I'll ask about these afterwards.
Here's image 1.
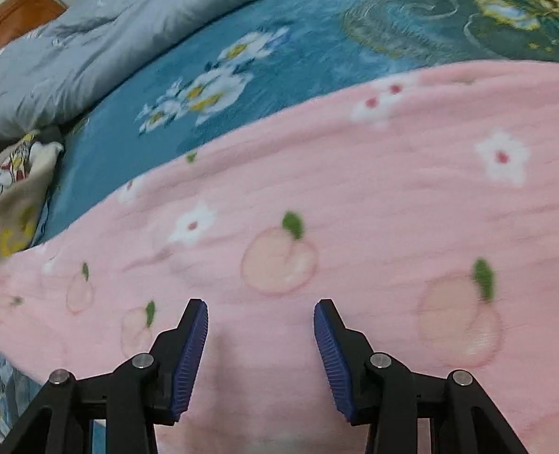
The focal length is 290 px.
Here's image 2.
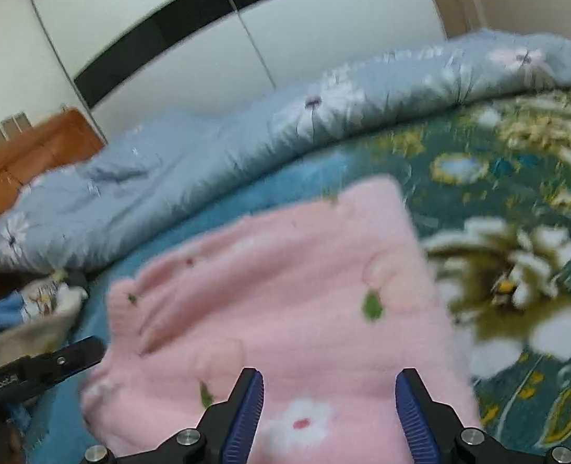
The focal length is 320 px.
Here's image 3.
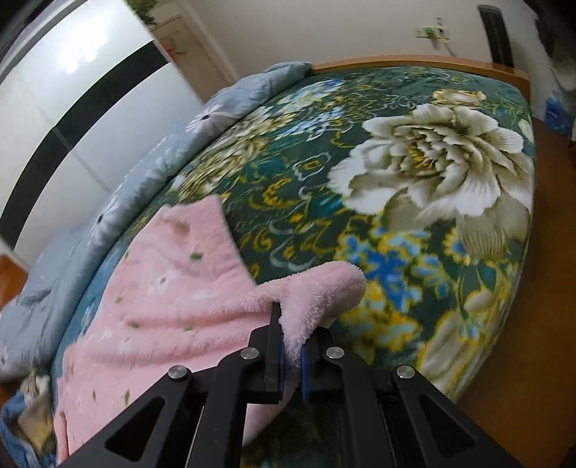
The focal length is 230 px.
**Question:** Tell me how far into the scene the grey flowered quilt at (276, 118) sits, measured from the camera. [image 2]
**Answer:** 676 mm

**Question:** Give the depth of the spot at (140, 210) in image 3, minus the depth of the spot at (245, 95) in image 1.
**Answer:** 299 mm

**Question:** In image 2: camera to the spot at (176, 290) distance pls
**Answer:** 235 mm

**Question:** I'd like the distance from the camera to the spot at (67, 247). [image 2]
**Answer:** 703 mm

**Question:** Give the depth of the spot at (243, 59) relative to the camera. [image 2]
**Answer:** 1609 mm

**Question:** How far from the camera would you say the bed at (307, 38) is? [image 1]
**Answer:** 265 mm

